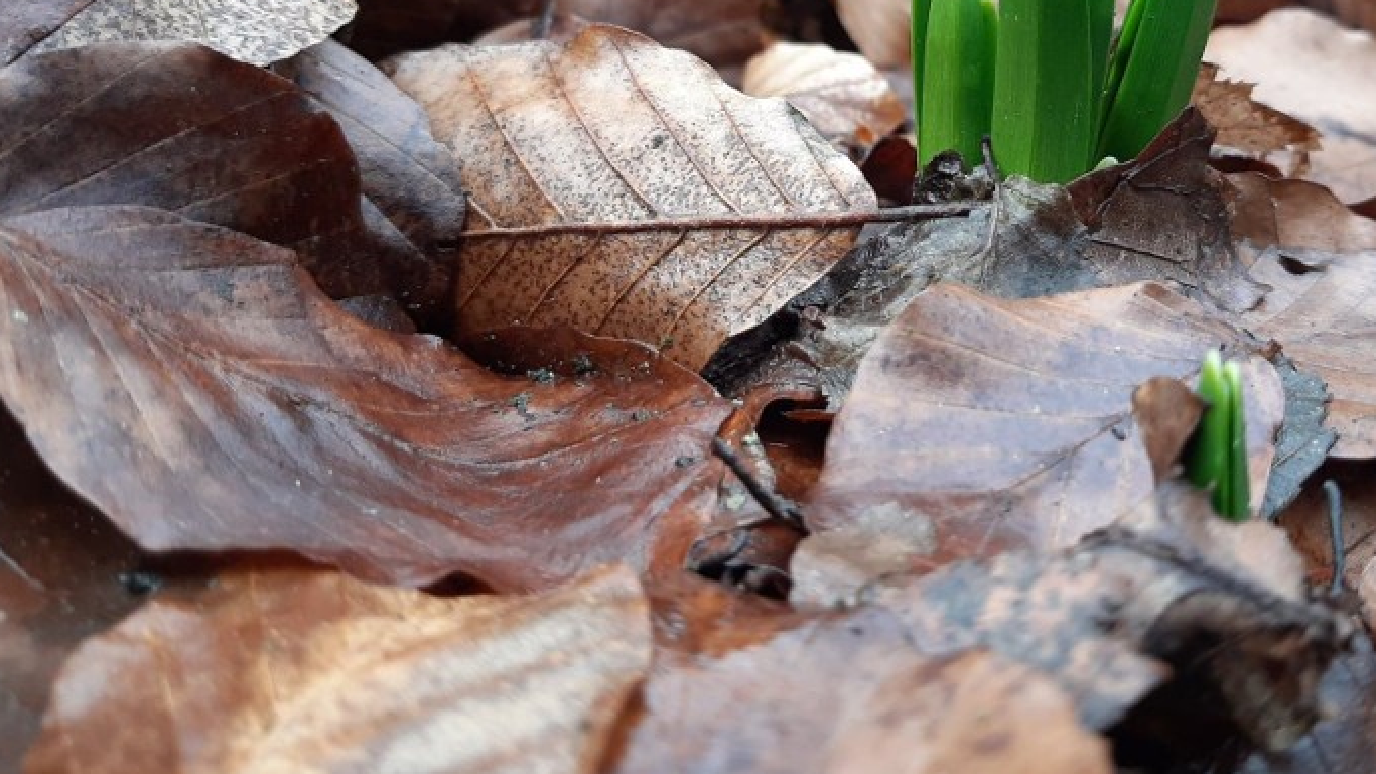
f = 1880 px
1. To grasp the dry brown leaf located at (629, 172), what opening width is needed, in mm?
around 40 millimeters
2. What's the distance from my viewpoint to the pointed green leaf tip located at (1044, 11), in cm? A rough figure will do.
around 25 centimeters
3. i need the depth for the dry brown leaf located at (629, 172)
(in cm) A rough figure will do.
around 26 centimeters
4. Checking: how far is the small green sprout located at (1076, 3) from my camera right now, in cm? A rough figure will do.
around 25 centimeters
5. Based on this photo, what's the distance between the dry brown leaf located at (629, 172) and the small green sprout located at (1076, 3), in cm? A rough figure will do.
around 7 centimeters
